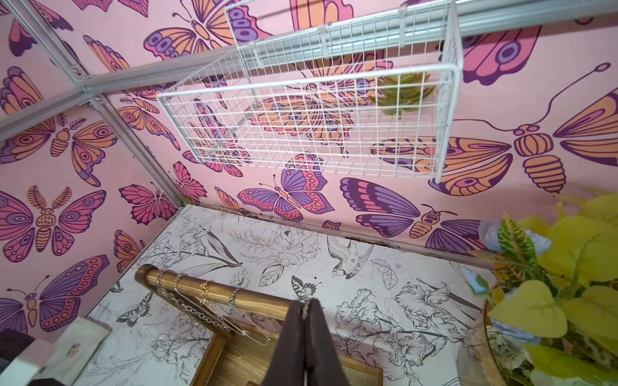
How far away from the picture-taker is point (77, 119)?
0.56m

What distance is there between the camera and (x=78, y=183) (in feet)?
1.87

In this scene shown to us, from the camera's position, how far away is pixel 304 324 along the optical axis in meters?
0.08

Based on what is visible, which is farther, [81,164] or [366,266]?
[81,164]

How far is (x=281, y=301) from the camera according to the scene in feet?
0.68

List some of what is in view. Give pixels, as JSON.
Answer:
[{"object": "necklace", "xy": [305, 310]}]

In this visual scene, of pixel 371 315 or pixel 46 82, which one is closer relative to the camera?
pixel 371 315

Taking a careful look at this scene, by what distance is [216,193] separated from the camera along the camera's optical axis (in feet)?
2.32

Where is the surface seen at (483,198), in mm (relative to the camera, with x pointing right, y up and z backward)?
(303, -15, -364)

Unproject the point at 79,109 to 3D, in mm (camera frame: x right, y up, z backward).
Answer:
(-577, 192, -559)

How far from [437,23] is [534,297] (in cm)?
23.8

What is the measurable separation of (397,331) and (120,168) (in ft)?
2.68

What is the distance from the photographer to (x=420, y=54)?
0.27 meters

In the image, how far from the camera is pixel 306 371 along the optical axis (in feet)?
0.22

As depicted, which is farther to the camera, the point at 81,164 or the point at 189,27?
the point at 81,164

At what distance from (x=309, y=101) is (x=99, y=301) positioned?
736 millimetres

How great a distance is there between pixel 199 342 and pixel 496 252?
0.52 metres

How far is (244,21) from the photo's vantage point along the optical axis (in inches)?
12.93
